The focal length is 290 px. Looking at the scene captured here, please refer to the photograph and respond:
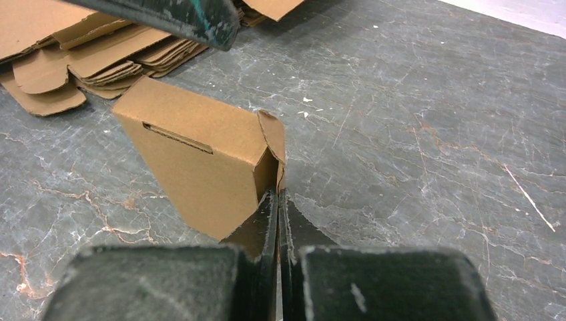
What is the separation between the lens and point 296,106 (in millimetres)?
332

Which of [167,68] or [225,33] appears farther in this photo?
[167,68]

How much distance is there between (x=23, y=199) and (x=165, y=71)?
0.207 m

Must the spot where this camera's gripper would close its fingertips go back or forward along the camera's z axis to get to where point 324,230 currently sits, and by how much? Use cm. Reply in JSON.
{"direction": "forward", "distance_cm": 8.9}

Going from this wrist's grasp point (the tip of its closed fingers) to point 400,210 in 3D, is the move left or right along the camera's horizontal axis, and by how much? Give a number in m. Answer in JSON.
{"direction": "right", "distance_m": 0.105}

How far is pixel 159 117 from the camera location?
0.443ft

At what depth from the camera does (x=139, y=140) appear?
0.151m

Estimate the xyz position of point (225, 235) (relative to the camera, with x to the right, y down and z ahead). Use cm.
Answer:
(-4.2, 5.5, 21.7)

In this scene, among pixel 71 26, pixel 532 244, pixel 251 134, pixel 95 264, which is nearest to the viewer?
pixel 95 264

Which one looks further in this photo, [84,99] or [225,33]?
[84,99]

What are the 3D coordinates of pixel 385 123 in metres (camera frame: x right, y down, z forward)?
(0.113, -0.041, 0.313)

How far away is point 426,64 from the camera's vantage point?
0.377m

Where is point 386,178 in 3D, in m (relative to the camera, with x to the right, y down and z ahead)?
(0.098, 0.016, 0.269)

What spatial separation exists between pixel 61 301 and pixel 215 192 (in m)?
0.130

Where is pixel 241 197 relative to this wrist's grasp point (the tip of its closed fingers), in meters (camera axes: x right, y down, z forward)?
(-0.019, 0.002, 0.000)

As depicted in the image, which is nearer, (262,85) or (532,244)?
(532,244)

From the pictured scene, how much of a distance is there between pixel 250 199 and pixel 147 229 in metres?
0.142

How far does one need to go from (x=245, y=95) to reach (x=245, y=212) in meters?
0.212

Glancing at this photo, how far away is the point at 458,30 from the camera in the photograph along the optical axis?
428 mm

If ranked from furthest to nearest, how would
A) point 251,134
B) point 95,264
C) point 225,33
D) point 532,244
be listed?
1. point 532,244
2. point 251,134
3. point 225,33
4. point 95,264

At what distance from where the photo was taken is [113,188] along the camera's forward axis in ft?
0.881

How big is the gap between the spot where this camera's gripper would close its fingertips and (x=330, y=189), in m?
0.123

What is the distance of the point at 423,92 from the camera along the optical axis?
0.342 meters

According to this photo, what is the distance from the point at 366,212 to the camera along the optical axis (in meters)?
0.248

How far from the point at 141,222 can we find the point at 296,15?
39.2 cm

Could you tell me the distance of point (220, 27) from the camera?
9.8 centimetres
